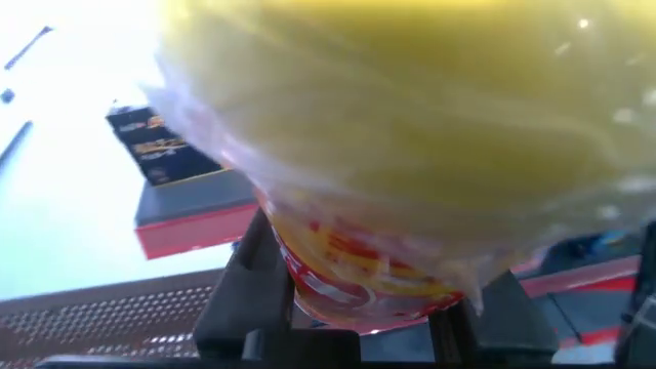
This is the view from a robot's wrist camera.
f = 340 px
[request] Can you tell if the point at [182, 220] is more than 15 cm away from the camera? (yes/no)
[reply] yes
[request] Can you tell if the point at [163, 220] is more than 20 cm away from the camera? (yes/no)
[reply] yes
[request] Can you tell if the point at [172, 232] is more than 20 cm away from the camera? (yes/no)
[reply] yes
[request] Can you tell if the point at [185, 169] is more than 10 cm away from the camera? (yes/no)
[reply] yes
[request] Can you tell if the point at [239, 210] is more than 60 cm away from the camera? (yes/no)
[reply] no
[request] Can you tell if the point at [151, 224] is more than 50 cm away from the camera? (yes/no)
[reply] no
